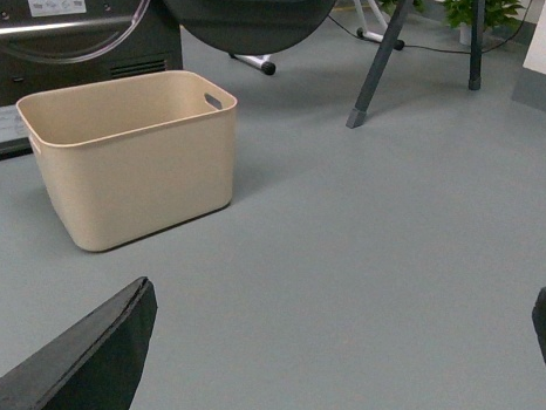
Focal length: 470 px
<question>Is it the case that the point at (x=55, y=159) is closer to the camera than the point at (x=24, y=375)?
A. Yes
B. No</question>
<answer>B. No</answer>
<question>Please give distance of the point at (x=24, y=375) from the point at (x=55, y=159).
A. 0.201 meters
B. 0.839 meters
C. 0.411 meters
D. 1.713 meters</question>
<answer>B. 0.839 meters</answer>
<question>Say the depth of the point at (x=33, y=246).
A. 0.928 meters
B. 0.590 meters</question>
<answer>A. 0.928 meters</answer>
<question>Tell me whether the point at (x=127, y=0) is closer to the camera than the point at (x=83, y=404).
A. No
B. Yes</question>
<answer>A. No</answer>
